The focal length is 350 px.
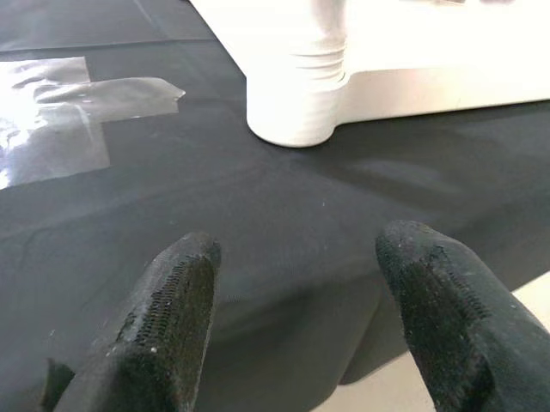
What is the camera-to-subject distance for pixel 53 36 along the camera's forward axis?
11.77 inches

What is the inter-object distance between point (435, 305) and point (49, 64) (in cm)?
30.6

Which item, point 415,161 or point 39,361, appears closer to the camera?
point 39,361

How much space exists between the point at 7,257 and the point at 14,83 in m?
0.160

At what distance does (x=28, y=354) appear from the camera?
0.350ft

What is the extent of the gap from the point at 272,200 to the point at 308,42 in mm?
81

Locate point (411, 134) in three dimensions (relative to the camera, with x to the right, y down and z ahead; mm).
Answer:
(93, -50, 242)

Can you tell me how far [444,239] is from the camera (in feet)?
0.263

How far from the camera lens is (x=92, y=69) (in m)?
0.262

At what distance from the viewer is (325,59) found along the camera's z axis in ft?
0.593

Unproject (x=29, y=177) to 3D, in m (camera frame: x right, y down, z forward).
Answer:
(-0.123, -0.014, 0.169)

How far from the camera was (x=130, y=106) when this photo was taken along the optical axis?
232 millimetres

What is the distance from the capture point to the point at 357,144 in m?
0.225

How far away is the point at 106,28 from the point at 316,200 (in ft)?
0.935

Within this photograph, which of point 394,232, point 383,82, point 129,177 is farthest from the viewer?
point 383,82

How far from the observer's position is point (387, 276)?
0.314 feet

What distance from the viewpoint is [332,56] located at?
0.594 ft

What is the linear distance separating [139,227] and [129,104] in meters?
0.120

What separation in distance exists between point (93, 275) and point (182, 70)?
0.202 meters

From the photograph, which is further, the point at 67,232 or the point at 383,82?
the point at 383,82

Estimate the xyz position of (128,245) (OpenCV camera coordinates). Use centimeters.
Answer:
(-6.3, 1.6, 14.4)

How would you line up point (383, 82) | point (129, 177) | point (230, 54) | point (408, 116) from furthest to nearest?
point (230, 54) > point (408, 116) > point (383, 82) > point (129, 177)

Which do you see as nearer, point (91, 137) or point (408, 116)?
point (91, 137)
